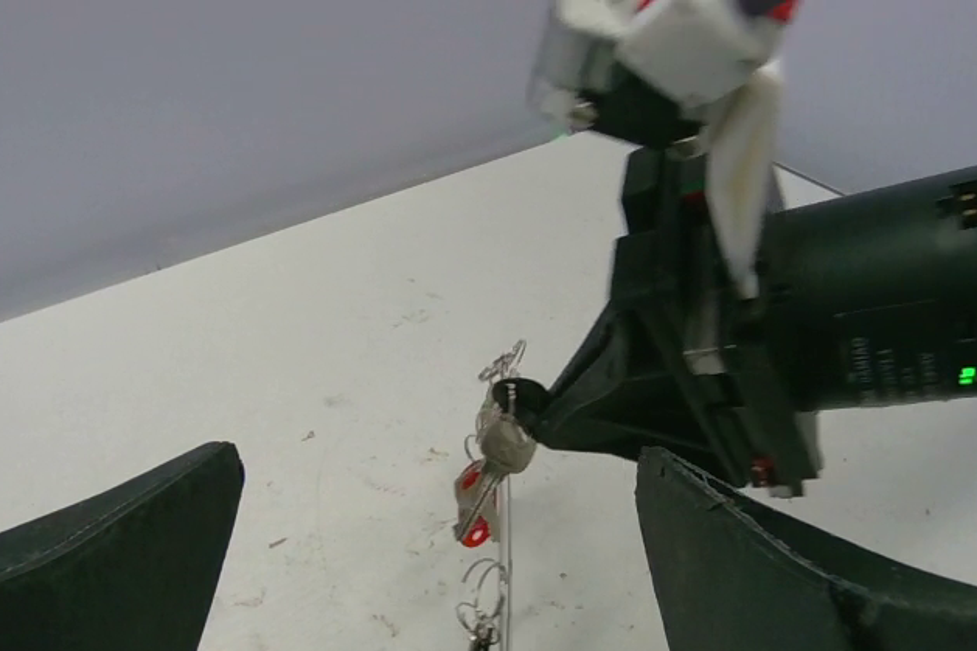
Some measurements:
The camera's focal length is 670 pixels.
(1) What's the approach distance from the fingertips to the keys near [500, 448]? (in cm)
Solution: About 6.2 centimetres.
(2) Would you say the keys near [500, 448] is left or right of the gripper?
Solution: Right.
